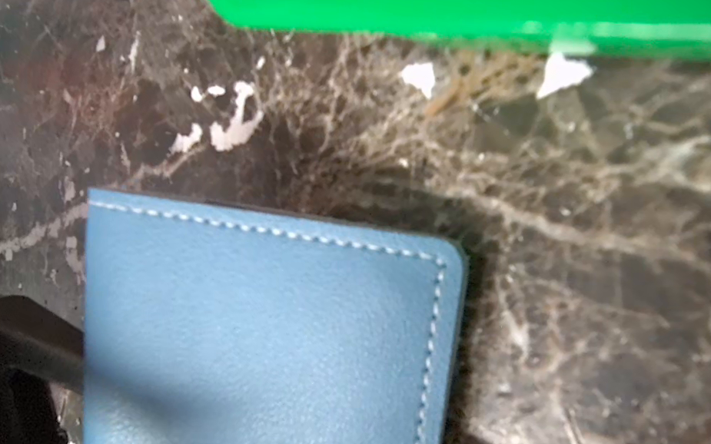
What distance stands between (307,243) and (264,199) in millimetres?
44

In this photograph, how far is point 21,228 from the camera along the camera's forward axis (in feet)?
0.779

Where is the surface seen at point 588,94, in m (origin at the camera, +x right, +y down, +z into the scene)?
(0.037, -0.018, 0.080)

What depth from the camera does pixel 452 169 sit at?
0.315 ft

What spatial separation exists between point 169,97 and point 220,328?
88 mm

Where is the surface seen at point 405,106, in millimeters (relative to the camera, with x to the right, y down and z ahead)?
(10, -20, 104)

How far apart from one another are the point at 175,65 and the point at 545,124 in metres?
0.114

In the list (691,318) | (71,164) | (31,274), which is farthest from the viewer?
(31,274)

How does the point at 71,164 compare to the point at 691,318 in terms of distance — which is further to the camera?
the point at 71,164

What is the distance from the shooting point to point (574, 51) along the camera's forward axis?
0.271ft

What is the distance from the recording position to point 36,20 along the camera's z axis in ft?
0.747

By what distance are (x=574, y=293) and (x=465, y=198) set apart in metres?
0.025

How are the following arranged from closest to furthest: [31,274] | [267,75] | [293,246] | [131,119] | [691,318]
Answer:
[691,318], [293,246], [267,75], [131,119], [31,274]

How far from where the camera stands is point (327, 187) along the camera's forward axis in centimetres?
11.7

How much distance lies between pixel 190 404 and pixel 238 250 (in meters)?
0.029

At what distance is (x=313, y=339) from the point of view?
9.1 cm

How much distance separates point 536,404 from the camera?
82 millimetres

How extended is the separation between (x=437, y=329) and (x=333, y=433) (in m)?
0.026

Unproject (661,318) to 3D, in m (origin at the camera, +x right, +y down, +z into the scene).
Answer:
(0.045, 0.013, 0.070)

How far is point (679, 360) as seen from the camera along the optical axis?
0.068 meters

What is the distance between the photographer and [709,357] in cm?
6.6

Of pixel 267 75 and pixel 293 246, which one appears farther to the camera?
pixel 267 75

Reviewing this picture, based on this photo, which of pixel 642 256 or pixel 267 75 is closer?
pixel 642 256
